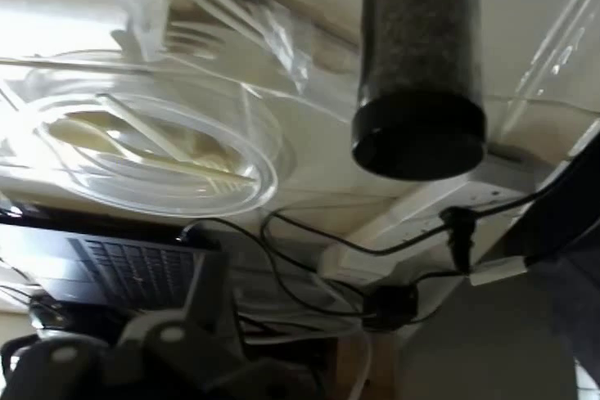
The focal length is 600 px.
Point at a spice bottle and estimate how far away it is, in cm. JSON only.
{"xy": [423, 34], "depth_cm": 19.3}
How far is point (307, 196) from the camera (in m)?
0.472
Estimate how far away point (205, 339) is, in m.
0.113
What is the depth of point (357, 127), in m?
0.198
